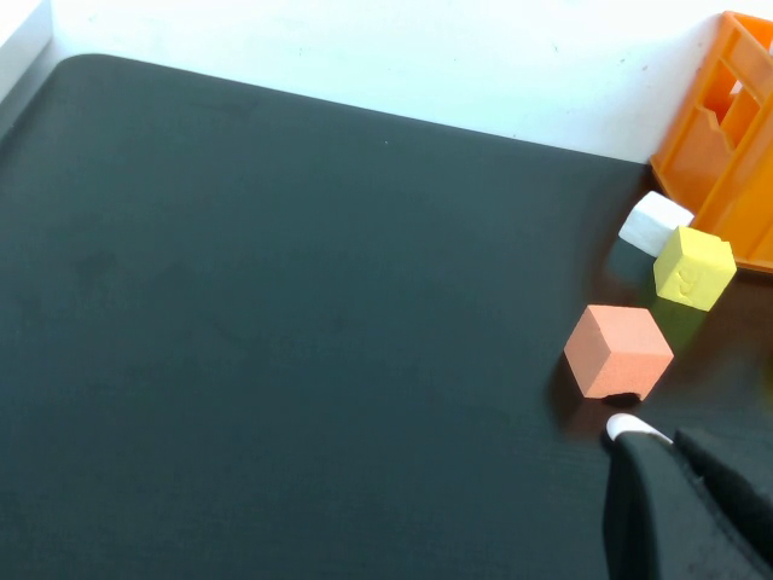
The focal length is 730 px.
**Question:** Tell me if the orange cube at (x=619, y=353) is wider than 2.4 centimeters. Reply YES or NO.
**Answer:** YES

